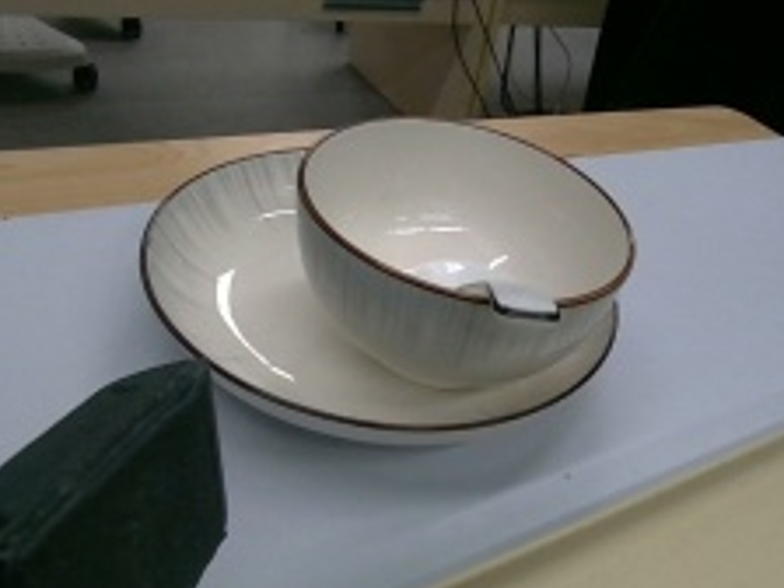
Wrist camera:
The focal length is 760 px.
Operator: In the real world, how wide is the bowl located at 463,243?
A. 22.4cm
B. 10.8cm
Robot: B
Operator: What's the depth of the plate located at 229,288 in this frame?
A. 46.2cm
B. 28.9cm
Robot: B
